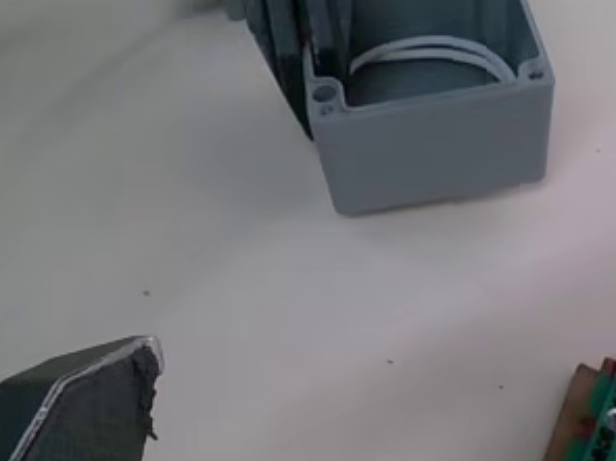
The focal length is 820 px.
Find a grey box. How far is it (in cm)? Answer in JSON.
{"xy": [408, 132], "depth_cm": 23.9}
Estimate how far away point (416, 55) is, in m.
0.288
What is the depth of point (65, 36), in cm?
32.4
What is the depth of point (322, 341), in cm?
25.0
